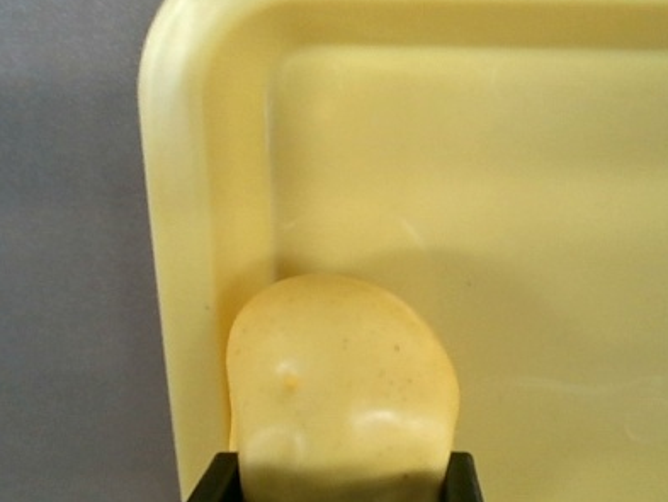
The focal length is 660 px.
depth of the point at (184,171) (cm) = 16.6
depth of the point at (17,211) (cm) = 19.0
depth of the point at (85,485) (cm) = 21.5
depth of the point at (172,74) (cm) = 15.8
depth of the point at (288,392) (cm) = 12.8
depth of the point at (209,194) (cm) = 17.1
